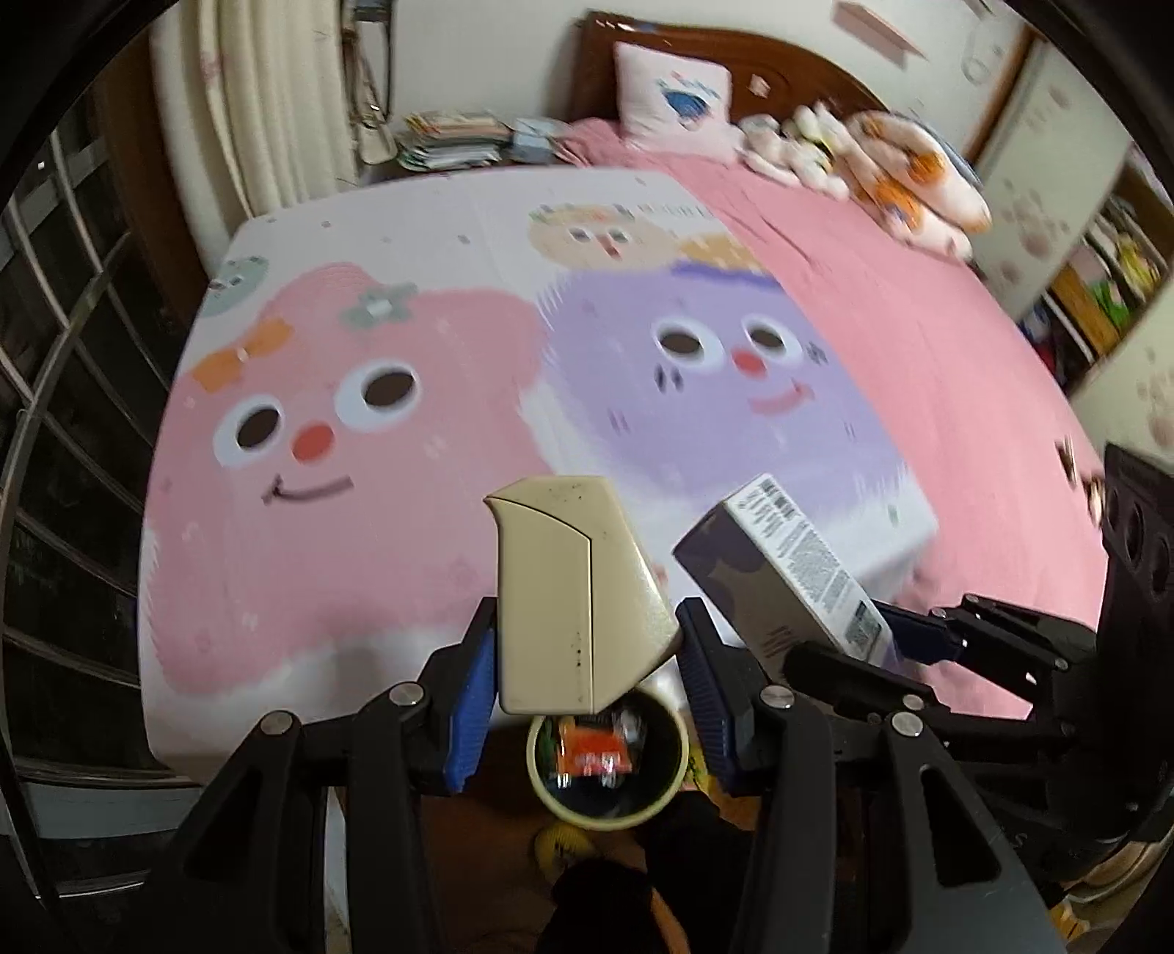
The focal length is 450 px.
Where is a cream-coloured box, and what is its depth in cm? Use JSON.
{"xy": [569, 595], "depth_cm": 10.4}
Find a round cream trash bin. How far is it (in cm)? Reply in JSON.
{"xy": [610, 771], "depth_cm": 62.8}
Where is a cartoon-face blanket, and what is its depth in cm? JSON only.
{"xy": [514, 382], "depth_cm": 32.6}
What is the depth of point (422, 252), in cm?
39.4
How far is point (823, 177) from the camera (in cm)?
107.5
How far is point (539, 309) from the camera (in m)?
0.369
